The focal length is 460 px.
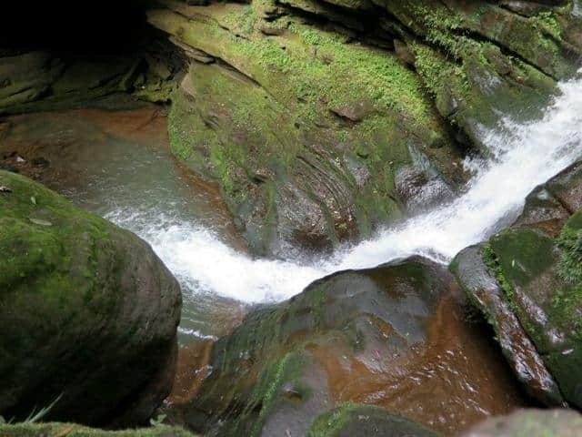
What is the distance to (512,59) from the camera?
7.50 metres

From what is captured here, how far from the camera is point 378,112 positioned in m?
8.50

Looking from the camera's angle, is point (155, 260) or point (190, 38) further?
point (190, 38)

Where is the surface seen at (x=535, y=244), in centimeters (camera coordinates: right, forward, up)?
(261, 495, -28)

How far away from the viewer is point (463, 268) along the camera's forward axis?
5.28 meters

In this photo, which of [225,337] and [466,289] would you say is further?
[225,337]

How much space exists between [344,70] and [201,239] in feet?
14.3

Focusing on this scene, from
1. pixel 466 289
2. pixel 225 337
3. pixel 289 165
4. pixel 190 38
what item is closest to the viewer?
pixel 466 289

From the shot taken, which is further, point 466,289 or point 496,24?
point 496,24

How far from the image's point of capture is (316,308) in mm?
5883

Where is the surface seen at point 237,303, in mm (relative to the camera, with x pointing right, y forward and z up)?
(-935, 8117, -1495)

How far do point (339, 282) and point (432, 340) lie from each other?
4.55 feet

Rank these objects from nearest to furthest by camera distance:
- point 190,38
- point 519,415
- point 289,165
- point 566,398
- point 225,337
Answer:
point 519,415
point 566,398
point 225,337
point 289,165
point 190,38

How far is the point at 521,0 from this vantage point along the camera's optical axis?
7.29 m

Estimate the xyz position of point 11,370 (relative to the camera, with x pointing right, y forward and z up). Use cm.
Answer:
(-196, 324, -106)

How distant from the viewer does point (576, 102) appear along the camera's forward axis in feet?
22.9

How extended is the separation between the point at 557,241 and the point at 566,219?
640 mm

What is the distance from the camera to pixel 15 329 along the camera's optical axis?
10.6 feet

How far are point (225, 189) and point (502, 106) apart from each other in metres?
5.71

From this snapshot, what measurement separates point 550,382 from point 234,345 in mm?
4138

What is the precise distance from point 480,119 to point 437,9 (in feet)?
6.70

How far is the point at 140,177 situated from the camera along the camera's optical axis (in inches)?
427

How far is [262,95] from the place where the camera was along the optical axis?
385 inches
